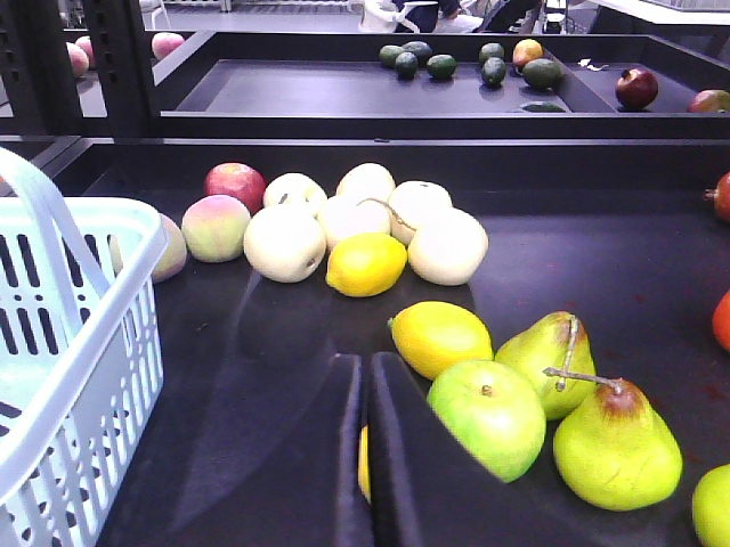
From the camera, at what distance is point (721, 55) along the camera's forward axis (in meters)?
2.018

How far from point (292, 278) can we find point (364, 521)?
1.638 ft

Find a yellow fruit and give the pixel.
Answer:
(363, 466)

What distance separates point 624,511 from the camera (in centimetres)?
36.5

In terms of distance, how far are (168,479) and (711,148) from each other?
2.631 ft

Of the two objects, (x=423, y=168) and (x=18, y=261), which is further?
(x=423, y=168)

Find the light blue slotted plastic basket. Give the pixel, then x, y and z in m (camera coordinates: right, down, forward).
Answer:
[84, 342], at (-0.138, 0.042, 0.283)

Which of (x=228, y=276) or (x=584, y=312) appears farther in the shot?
(x=228, y=276)

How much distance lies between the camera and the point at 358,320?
0.555 m

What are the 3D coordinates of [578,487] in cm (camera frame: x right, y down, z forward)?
(13.9, 14.8, 36.7)

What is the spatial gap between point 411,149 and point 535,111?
1.108ft

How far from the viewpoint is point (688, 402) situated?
46.6 centimetres

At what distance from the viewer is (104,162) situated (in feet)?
2.569

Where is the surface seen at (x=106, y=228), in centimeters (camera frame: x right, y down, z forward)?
(-19.2, -2.2, 42.5)

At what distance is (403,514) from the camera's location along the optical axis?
0.212 feet

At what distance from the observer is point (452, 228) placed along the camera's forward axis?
1.891 feet

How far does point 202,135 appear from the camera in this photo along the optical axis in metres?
0.878

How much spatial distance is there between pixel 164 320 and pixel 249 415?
0.159m

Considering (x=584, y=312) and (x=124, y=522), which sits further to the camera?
(x=584, y=312)
